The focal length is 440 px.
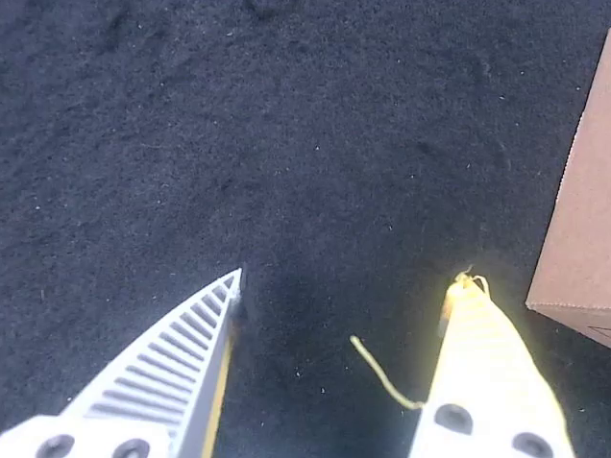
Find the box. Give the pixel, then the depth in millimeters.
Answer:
(578,229), 187 millimeters

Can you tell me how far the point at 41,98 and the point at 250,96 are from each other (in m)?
0.08

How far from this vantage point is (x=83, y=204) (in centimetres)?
16.0

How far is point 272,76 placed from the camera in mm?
184

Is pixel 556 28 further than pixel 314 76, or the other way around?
pixel 556 28

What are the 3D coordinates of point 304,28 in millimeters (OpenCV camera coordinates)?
(-1, -88, 190)

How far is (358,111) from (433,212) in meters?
0.06

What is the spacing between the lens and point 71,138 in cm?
16.2

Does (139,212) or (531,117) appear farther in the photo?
(531,117)

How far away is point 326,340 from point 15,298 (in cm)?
11.4

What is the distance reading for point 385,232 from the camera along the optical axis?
18.6 centimetres

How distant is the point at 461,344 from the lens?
3.99 inches

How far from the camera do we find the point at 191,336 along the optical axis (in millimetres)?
104

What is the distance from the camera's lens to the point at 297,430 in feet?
0.55

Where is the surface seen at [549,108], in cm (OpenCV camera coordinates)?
(11.8, -5.9, 21.4)

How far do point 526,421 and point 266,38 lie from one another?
167 millimetres

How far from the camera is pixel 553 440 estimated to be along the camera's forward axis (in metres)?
0.07

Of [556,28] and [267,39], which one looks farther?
[556,28]
